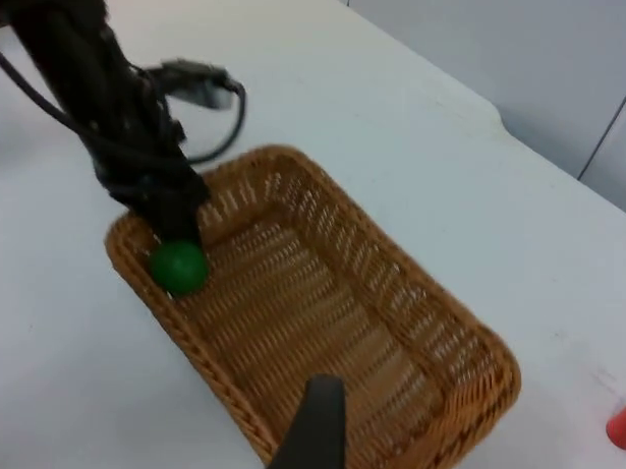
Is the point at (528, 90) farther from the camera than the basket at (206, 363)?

Yep

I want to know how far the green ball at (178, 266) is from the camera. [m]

Its depth is about 0.501 m.

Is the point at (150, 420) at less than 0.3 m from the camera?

Nope

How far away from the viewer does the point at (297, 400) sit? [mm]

498 mm from the camera.

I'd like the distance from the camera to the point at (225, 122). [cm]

It's 72.1 cm away.

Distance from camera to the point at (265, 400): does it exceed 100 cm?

Nope

